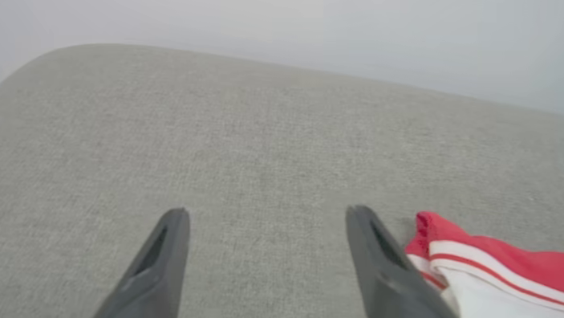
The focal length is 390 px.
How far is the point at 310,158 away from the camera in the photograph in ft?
1.008

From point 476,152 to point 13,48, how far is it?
2.082ft

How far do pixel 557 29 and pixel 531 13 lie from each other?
2.04 inches

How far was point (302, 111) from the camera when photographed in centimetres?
35.9

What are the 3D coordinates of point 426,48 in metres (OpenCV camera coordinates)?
(0.210, -0.161, 0.577)

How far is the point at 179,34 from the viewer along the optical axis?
1.839 ft

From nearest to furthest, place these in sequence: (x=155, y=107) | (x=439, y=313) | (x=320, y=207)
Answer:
(x=439, y=313), (x=320, y=207), (x=155, y=107)

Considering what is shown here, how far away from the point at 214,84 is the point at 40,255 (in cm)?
22.2

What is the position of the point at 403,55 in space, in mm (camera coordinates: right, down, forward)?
(178, -154, 583)

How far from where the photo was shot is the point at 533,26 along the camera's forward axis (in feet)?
1.820

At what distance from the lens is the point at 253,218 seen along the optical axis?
0.843 ft

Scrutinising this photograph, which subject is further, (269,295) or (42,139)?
(42,139)

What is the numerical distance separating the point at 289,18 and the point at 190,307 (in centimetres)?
44.1

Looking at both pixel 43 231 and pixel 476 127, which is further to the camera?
pixel 476 127

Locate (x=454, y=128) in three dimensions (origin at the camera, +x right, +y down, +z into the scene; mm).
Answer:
(151, -27, 349)

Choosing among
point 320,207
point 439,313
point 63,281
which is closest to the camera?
point 439,313

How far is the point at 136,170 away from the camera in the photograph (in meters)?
0.283

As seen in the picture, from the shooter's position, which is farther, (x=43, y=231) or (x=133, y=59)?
(x=133, y=59)

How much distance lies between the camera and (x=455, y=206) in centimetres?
27.9

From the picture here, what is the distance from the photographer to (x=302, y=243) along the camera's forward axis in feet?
0.809

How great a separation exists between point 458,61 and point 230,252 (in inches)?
19.72

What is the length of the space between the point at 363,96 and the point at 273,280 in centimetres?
22.0

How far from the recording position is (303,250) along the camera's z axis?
0.243m
